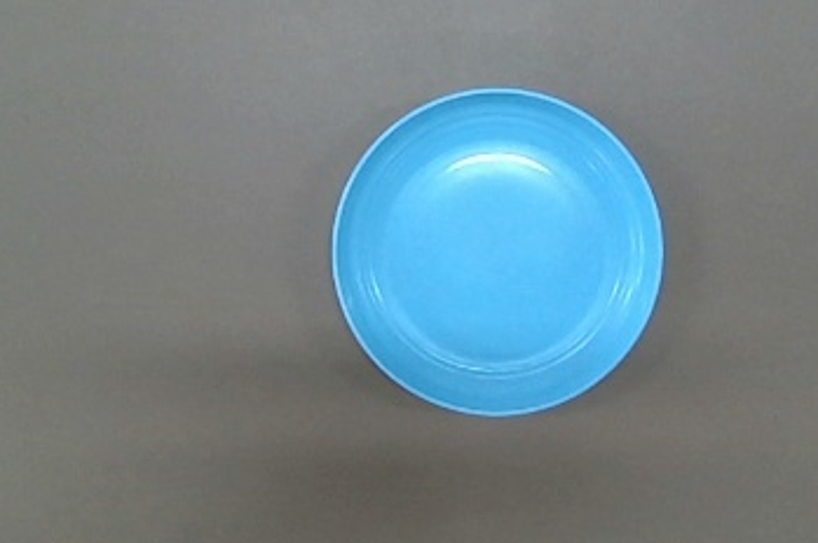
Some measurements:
- the blue plate at x=498, y=230 est. width: 8in
- the blue plate at x=498, y=230 distance from viewpoint: 22in
